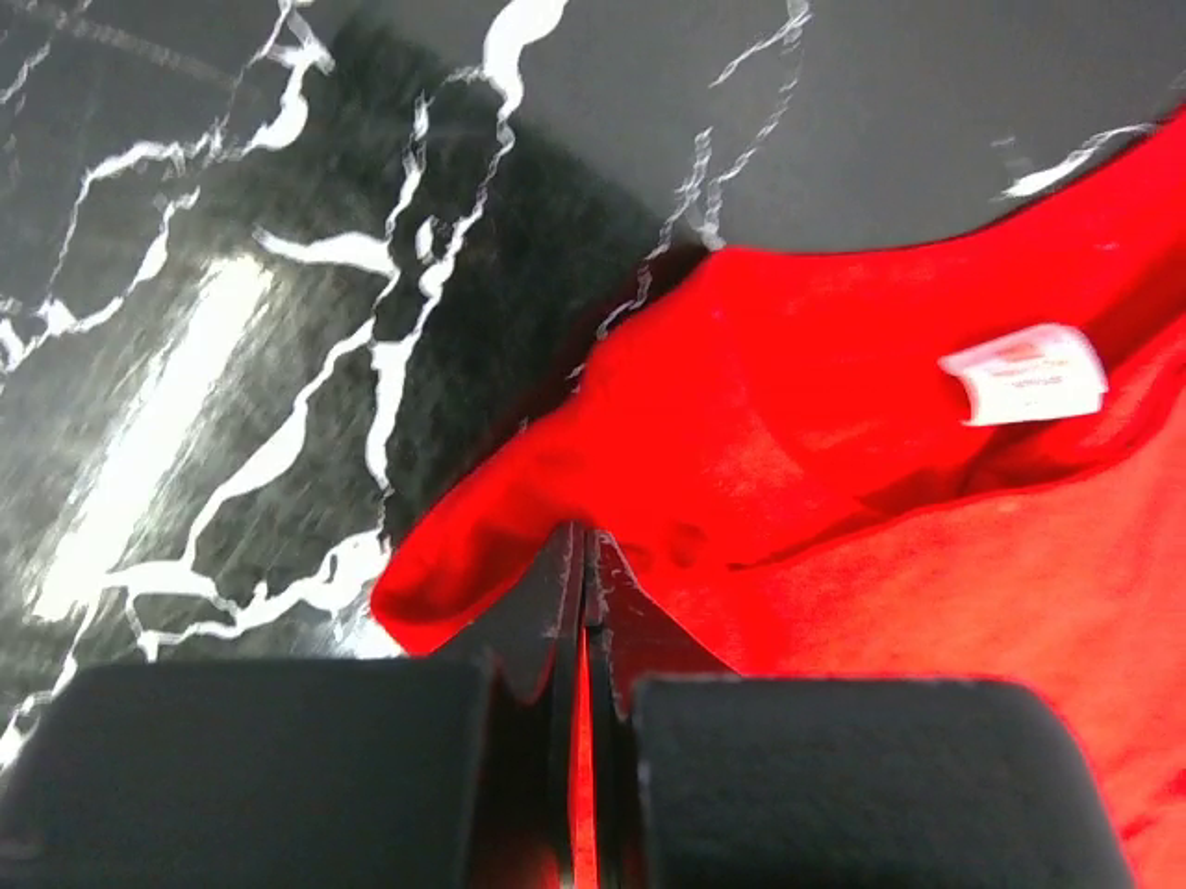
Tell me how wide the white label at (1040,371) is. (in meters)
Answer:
Just about 0.027 meters.
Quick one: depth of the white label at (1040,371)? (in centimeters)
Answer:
Looks like 15.1 centimeters.
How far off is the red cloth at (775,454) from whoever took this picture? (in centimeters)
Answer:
15.0 centimeters from the camera.
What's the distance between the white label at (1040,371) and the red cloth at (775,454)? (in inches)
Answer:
Close to 2.3 inches.
